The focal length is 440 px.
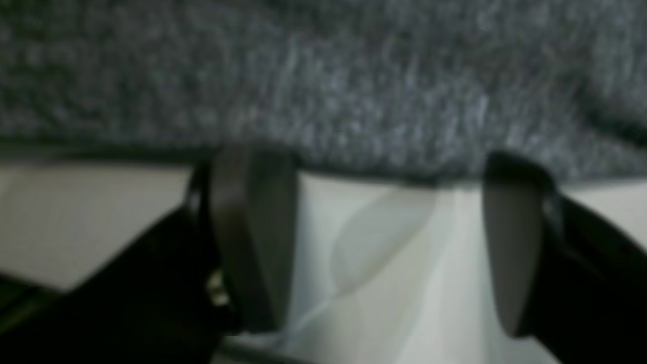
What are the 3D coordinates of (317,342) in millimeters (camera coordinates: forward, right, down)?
(126, -1, 47)

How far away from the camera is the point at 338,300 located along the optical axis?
0.125 metres

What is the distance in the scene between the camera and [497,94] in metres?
0.113

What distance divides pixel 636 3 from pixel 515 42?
0.105 feet

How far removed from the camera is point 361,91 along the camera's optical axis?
0.113 m

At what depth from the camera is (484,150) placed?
0.380 ft

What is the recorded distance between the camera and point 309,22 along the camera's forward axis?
110 millimetres

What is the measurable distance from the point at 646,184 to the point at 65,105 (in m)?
0.159

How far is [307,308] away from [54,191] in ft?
0.230

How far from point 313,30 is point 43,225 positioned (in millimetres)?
83

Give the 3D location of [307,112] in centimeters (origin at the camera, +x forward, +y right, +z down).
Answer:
(11.4, -0.4, -1.7)

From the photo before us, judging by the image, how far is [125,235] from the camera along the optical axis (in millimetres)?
121

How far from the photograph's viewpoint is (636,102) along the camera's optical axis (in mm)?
108

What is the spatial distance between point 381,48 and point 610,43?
0.190 feet

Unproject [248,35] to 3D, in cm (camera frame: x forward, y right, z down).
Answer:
(11.1, -1.7, -3.4)

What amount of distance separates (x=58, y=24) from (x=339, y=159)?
0.069 m

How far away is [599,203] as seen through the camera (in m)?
0.123

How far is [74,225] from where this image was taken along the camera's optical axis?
0.396 ft
